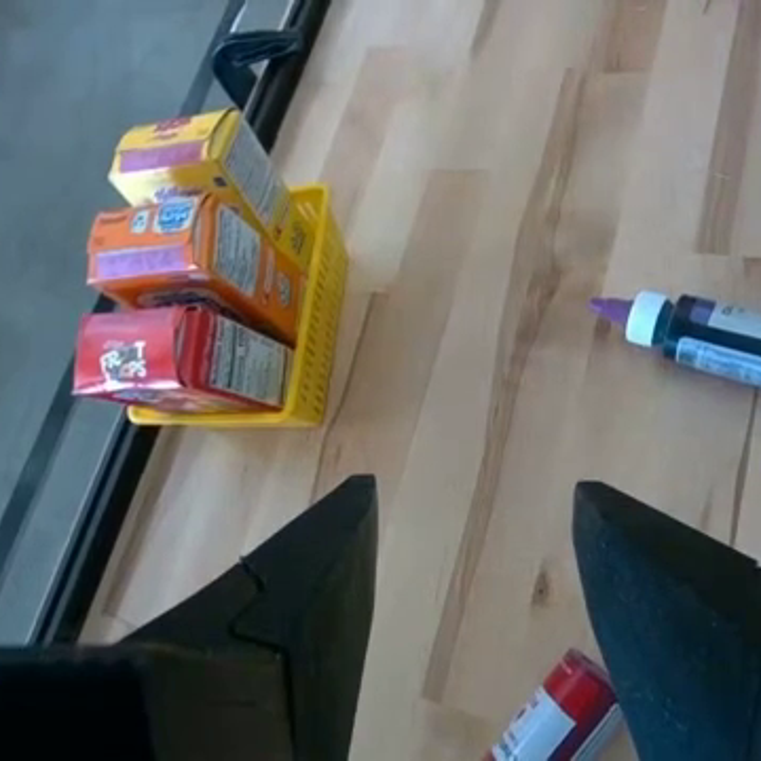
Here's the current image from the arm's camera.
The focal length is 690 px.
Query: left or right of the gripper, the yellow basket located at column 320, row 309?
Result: left
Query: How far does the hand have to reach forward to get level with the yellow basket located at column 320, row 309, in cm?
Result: about 30.3 cm
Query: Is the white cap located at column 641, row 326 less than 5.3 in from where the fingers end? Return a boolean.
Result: false
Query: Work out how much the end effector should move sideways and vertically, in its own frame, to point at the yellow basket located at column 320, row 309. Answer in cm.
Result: left: 6.7 cm / down: 4.1 cm
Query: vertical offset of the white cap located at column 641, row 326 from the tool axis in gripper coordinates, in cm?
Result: down: 3.5 cm
